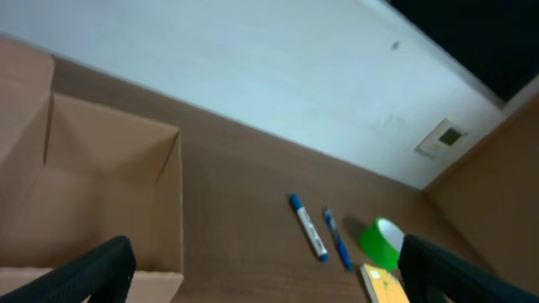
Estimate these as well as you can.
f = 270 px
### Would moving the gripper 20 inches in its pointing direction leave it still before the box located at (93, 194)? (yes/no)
No

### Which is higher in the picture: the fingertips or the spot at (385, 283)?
The fingertips

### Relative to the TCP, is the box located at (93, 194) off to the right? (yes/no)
No

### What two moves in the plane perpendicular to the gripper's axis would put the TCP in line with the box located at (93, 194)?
Left 8.3 inches and down 4.5 inches

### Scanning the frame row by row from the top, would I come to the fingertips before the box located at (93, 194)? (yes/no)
No

